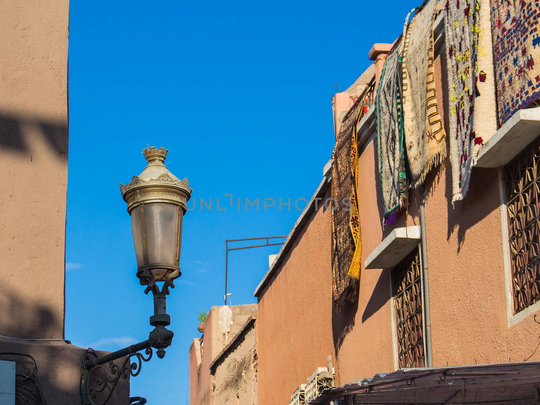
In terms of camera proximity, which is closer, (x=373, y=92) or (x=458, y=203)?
(x=458, y=203)

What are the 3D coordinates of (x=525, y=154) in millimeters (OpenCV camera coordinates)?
(1773, -335, 5655)

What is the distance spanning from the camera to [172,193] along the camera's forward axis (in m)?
4.48

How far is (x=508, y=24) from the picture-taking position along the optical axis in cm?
573

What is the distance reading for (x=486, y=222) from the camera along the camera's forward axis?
241 inches

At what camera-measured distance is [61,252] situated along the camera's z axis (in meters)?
4.63

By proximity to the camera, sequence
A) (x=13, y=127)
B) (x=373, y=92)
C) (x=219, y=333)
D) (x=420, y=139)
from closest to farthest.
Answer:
(x=13, y=127), (x=420, y=139), (x=373, y=92), (x=219, y=333)

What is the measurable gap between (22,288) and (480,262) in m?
3.46

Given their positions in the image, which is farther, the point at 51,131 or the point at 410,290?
the point at 410,290

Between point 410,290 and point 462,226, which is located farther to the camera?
point 410,290

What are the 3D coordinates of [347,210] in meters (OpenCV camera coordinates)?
(0.90, 0.10, 9.46)

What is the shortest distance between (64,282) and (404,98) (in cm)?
407

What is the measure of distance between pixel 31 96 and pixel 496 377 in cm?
324

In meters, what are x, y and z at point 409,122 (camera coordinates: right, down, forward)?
(1.29, -0.74, 7.52)

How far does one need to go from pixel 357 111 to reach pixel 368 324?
8.20ft

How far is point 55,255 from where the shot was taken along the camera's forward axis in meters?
4.59

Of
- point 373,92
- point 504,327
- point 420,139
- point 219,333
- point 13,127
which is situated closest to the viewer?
point 13,127

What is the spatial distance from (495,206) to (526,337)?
40.7 inches

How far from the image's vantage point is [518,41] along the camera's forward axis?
18.4ft

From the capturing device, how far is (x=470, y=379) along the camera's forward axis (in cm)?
504

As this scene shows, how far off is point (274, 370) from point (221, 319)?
4884mm

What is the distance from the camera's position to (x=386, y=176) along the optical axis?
8.11 metres

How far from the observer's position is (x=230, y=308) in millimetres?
17747
